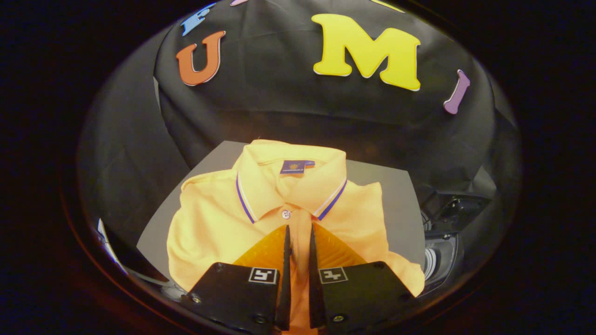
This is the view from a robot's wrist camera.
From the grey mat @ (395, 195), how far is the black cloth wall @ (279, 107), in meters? Around 0.476 metres
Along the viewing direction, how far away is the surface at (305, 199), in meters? Around 0.159 metres
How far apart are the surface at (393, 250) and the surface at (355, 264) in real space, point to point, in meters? Around 0.094 metres
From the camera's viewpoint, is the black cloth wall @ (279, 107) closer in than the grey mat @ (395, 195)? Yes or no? No
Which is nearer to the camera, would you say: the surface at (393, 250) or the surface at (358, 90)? The surface at (393, 250)
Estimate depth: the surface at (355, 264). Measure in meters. Around 0.071 metres
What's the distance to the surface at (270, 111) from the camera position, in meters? Around 0.504 metres
